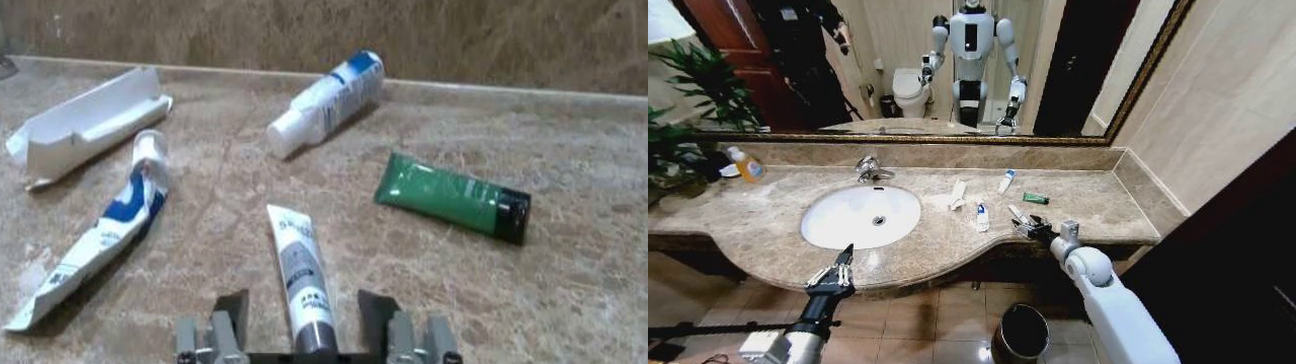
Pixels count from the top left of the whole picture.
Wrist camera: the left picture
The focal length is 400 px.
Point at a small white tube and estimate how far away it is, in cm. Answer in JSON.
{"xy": [297, 267], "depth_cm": 23.2}
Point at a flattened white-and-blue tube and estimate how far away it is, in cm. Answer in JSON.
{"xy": [98, 239], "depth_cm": 27.9}
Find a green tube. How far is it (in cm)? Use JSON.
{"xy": [449, 198], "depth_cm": 27.0}
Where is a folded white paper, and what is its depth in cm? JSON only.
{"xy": [87, 124], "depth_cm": 38.0}
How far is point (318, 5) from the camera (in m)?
0.46
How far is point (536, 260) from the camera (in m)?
0.24
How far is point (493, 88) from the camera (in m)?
0.42
